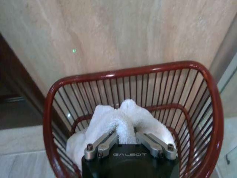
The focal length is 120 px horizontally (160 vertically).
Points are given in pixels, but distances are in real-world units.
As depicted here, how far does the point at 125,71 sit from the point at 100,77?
0.076 metres

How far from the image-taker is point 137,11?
0.310m

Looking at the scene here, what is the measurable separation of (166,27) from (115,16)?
0.146m

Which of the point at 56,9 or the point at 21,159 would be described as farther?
the point at 21,159

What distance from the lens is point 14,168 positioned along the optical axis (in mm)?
804

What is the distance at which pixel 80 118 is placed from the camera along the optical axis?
479mm

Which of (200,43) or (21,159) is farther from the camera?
(21,159)

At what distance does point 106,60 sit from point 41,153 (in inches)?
30.18

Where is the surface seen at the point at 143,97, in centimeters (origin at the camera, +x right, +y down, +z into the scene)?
(9.1, 1.9, 45.2)

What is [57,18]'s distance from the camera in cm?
30.8

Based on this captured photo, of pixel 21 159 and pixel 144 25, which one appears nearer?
pixel 144 25

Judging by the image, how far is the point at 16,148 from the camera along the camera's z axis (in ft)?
2.858

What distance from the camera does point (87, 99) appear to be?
442 mm

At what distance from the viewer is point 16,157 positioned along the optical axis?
0.842 meters

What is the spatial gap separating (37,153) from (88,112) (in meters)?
0.627

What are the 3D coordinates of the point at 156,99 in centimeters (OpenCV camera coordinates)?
(14.1, 2.3, 46.1)

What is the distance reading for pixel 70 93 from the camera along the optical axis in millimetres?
416

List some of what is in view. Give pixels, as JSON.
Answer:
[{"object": "hamper", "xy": [59, 93]}, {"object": "white towel", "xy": [122, 120]}]
